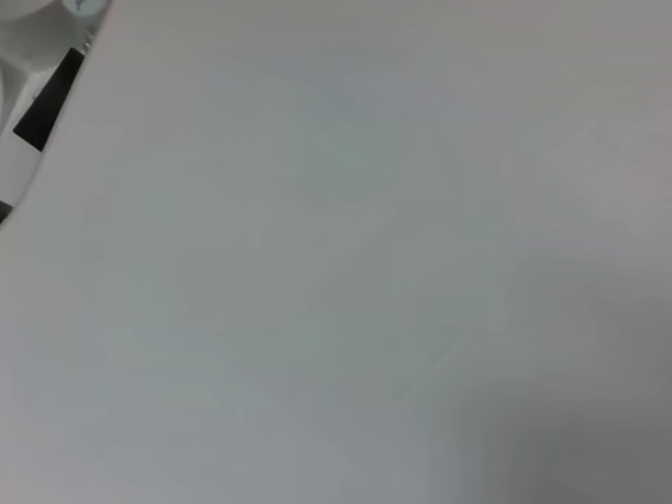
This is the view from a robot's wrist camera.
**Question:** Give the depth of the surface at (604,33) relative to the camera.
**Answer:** About 20.0 centimetres.

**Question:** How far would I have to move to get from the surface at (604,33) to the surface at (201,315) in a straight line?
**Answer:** About 10.7 centimetres.

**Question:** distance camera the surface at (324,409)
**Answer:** About 19.9 centimetres.

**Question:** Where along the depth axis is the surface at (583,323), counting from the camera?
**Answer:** About 19.7 centimetres.

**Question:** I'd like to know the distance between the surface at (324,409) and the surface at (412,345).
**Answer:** About 2.4 centimetres.

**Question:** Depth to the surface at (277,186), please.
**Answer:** About 20.3 centimetres.

